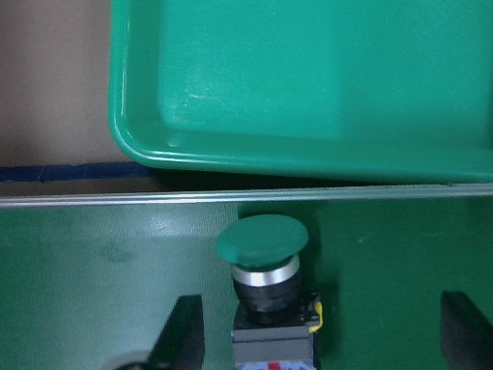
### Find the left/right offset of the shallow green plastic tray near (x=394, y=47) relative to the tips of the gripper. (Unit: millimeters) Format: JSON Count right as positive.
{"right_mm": 51}

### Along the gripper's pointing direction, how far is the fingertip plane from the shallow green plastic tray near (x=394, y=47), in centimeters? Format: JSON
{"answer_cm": 11.4}

